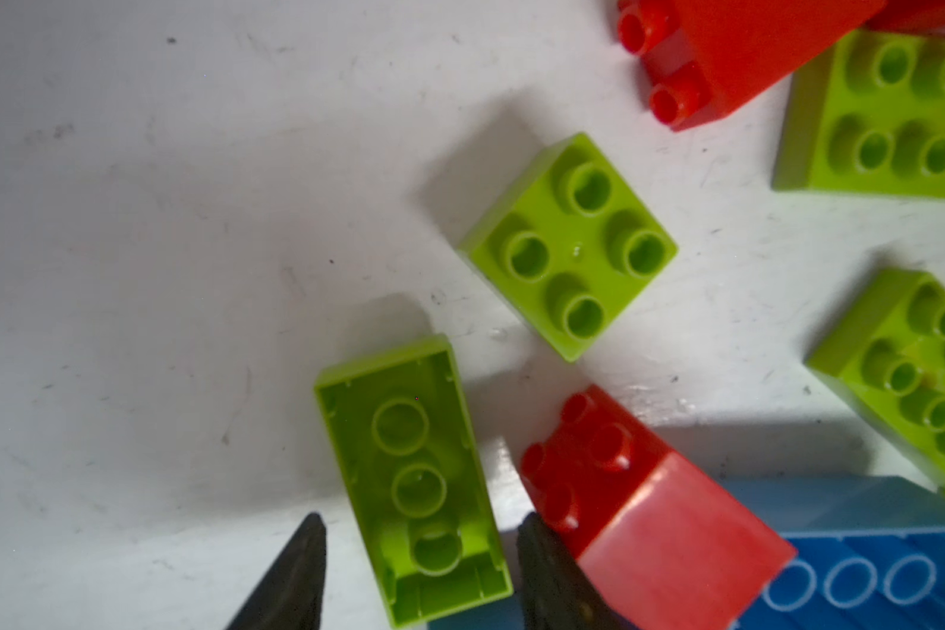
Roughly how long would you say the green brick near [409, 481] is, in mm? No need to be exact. Physically, the green brick near [409, 481] is about 65 mm in length.
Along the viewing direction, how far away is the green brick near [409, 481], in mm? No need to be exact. In this image, the depth of the green brick near [409, 481] is roughly 96 mm.
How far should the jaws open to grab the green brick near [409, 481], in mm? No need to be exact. A gripper closing on the green brick near [409, 481] needs an opening of about 31 mm.
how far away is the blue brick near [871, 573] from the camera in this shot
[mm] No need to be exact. Along the camera's viewing axis, the blue brick near [871, 573] is 98 mm out.
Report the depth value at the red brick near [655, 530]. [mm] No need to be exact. The image puts the red brick near [655, 530] at a depth of 80 mm.
